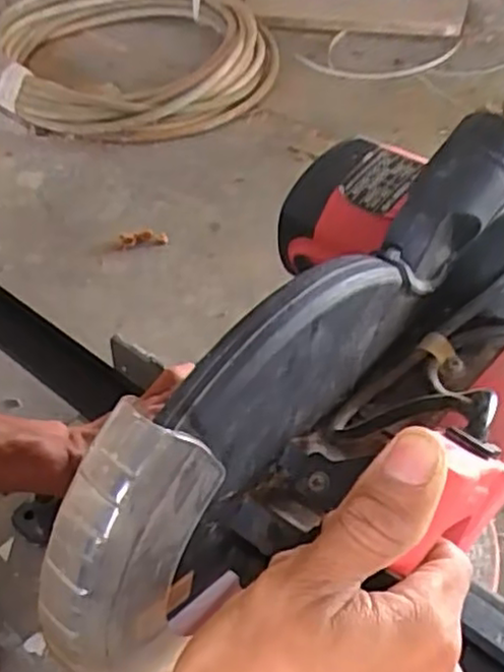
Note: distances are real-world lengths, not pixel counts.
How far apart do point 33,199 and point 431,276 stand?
68.9cm

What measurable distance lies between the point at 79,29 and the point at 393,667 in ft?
3.96

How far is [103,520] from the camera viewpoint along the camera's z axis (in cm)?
27.0

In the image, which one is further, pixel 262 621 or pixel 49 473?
pixel 49 473

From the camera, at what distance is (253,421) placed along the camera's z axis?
0.32m

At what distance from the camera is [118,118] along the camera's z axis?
1.00 m

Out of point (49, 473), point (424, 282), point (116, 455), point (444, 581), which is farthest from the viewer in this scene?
point (49, 473)

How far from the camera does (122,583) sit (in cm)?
28.4

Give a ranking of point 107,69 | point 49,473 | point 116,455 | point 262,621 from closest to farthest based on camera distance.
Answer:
point 262,621 < point 116,455 < point 49,473 < point 107,69

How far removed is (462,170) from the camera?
383 millimetres

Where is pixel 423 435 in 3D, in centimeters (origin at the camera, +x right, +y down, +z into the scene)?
(5.1, 3.1, 21.7)

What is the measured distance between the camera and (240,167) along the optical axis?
3.260 ft

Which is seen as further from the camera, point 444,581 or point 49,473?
point 49,473

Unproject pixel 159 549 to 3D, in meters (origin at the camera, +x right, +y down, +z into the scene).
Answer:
(-0.040, 0.092, 0.292)

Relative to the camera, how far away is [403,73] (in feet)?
3.67

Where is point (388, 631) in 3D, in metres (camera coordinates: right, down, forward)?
(0.040, 0.087, 0.202)

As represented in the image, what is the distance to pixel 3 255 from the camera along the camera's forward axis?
87.6 cm

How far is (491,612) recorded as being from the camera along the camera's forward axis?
433mm

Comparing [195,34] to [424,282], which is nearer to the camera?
[424,282]

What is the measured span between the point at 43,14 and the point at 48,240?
48.1cm

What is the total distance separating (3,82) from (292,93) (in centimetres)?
41.7

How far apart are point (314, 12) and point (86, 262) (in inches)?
23.15

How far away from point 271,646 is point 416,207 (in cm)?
24.8
